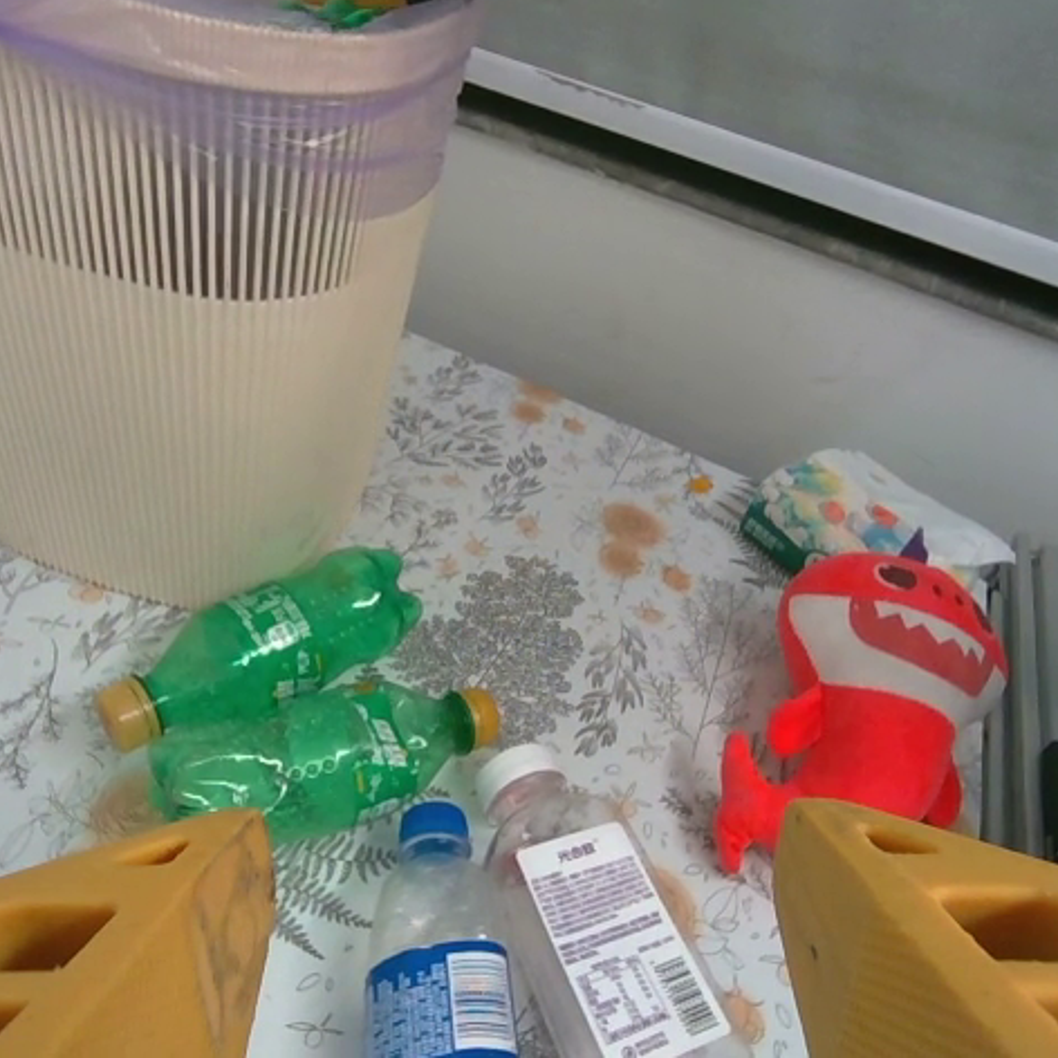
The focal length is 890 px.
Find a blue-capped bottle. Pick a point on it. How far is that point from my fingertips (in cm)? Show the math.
Where the fingertips would meet: at (523, 849), depth ≈ 9.3 cm
Blue-capped bottle: at (438, 969), depth ≈ 31.2 cm
Ahead = object depth − fingertip depth = 31.2 − 9.3 = 21.9 cm
Right of the fingertips ≈ -2.6 cm
Down from the fingertips ≈ 12.5 cm
Total distance = √(ahead² + right² + down²) = √(21.9² + (-2.6)² + 12.5²) = 25.3 cm
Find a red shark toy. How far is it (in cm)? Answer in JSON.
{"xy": [875, 678], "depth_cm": 44.6}
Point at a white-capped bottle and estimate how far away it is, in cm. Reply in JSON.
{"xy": [595, 924], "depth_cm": 35.1}
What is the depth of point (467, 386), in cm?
72.0
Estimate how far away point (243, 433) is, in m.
0.392
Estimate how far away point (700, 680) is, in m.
0.523
